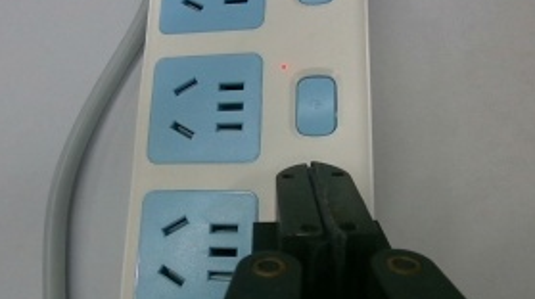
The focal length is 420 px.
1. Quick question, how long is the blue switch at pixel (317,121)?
1.8 cm
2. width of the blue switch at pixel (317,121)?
1.1 cm
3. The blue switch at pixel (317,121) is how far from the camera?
12.1 cm
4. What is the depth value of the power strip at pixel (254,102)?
12.4 cm
